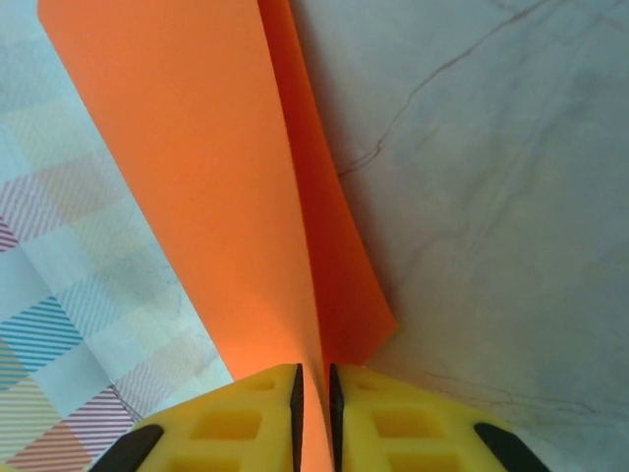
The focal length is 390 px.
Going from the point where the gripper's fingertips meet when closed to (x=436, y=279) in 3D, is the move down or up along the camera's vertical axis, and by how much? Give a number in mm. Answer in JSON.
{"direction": "up", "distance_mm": 27}

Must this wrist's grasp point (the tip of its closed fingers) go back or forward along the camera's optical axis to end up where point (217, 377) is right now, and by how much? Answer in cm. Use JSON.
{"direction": "forward", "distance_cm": 10.1}

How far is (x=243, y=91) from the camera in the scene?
78 millimetres

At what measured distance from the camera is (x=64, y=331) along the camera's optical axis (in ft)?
1.926

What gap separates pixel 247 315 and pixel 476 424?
0.255 ft

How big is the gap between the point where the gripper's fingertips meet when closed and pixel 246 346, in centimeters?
4.8

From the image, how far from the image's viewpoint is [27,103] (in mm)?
185

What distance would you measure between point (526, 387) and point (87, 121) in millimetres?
161

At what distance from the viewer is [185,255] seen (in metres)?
0.134

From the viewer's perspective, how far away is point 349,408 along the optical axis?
0.221 ft

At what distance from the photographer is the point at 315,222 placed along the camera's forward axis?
8.2 cm

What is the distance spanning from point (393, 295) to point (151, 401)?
386 millimetres

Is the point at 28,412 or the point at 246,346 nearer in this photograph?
the point at 246,346

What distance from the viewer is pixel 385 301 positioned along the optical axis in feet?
0.273

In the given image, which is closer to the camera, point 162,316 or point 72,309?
point 162,316

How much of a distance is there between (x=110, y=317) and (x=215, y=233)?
25.0 centimetres

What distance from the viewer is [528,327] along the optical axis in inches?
2.48

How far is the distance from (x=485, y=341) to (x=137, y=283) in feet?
0.615

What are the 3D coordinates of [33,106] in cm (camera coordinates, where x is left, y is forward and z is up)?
(13.0, 18.1, 6.2)

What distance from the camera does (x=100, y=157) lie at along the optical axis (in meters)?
0.155

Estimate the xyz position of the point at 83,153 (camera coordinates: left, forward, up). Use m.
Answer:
(0.098, 0.166, 0.036)

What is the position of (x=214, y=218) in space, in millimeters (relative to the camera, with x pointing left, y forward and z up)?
(27, 109, 5)

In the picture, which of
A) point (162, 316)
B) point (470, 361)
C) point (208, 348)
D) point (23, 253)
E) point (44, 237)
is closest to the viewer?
point (470, 361)

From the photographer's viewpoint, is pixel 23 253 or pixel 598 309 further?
pixel 23 253

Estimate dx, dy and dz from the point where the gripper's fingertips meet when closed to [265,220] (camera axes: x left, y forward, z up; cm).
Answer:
(1.2, 0.1, 3.9)

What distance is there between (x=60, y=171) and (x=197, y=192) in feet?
0.461

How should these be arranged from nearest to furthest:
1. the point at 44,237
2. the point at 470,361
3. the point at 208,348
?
1. the point at 470,361
2. the point at 208,348
3. the point at 44,237
